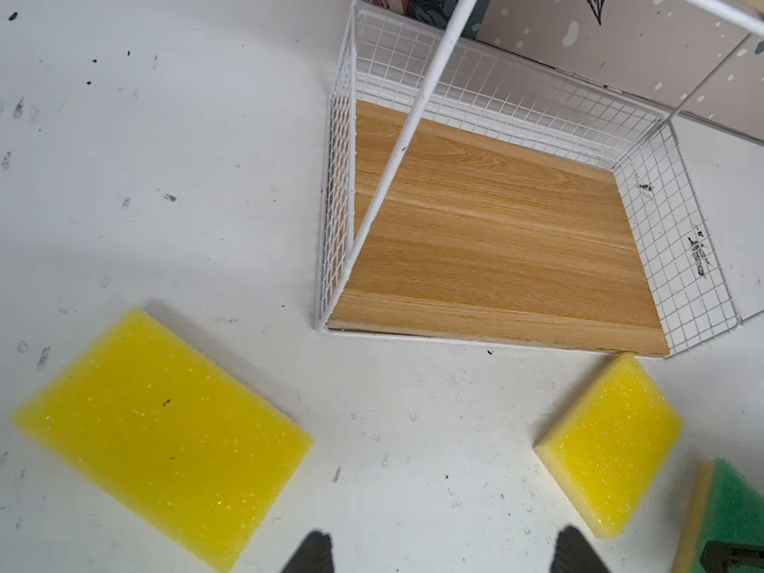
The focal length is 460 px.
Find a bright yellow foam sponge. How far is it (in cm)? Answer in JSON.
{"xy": [148, 419], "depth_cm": 21.7}
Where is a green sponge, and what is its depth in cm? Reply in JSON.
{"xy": [729, 512], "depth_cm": 33.5}
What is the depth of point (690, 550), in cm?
31.7
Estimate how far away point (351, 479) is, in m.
0.262
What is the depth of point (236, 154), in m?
0.326
